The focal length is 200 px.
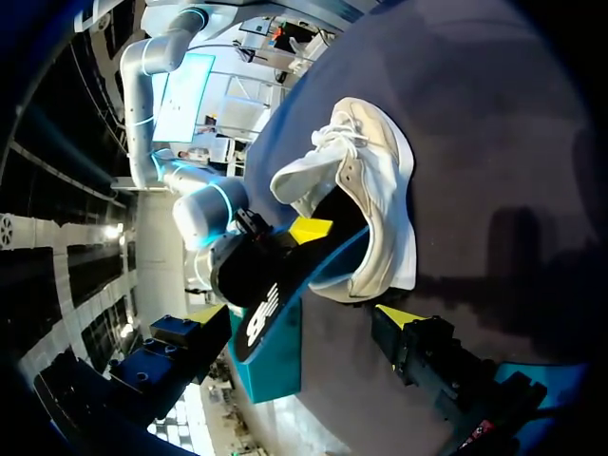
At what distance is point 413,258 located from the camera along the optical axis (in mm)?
205

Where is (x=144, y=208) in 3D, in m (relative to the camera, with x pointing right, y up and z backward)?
(-5.688, 0.880, -5.599)

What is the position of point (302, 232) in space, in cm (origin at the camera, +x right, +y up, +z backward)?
(0.0, 0.1, -20.2)

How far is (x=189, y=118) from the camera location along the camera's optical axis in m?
1.55

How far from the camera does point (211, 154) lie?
3230mm

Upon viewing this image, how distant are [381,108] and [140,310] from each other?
9.27 meters

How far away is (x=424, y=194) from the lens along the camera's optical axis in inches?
7.96

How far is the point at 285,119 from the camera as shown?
1.921 ft

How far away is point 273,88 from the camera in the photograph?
2.75 metres

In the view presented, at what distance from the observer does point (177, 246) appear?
248.71 inches

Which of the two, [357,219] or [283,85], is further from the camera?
[283,85]

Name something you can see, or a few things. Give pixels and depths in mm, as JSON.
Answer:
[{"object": "insole", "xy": [280, 308], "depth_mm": 151}]

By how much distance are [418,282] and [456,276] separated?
0.167ft

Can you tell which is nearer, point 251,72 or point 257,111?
point 251,72

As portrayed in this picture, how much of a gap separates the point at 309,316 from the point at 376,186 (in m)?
0.33

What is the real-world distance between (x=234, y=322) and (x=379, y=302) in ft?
2.09

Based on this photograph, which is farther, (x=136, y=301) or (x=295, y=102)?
(x=136, y=301)

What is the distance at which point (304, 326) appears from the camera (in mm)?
433
